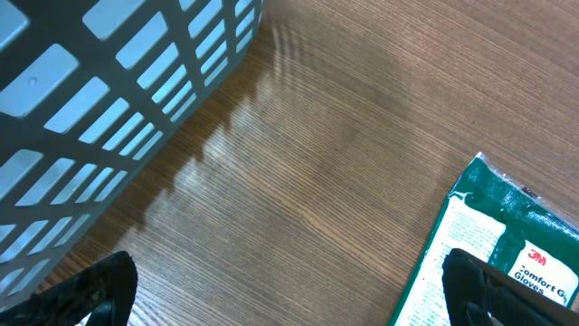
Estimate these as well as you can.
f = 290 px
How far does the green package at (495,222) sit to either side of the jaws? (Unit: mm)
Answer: right 180 mm
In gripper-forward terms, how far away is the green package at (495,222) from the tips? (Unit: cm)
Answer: 14 cm
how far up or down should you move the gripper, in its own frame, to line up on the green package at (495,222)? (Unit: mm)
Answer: down 87 mm
